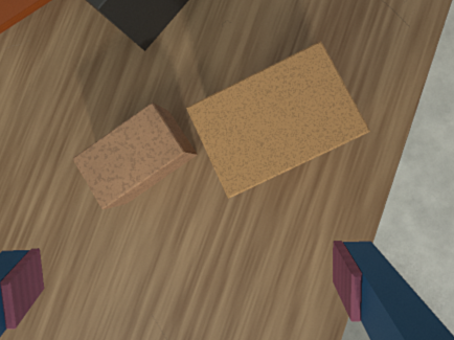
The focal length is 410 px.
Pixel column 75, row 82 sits 313 mm from the camera.
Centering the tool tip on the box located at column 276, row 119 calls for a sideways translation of 35 mm right.
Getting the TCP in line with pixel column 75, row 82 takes 102 mm left and 23 mm up.
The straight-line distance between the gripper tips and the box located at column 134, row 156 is 161 mm.
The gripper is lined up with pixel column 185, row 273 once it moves 15 mm left and 104 mm down.
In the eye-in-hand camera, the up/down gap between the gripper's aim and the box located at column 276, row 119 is 16 mm up.
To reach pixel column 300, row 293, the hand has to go right.
